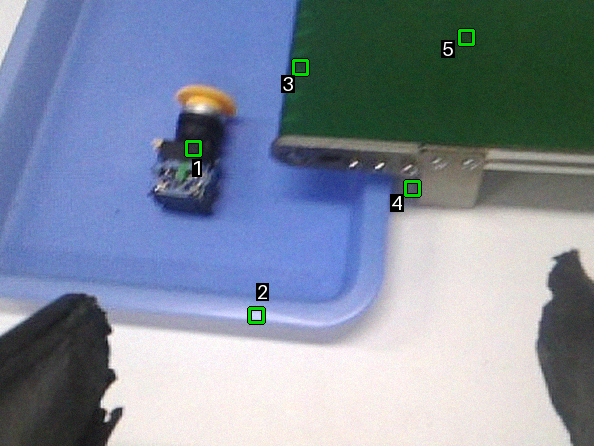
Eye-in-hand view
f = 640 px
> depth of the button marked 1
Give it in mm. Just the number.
388
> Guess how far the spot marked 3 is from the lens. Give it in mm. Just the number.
361
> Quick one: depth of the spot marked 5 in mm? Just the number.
356
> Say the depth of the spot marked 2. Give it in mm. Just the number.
346
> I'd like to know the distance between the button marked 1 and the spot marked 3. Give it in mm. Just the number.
83
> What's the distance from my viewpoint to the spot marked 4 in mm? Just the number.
393
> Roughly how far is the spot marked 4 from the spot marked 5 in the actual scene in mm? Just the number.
95
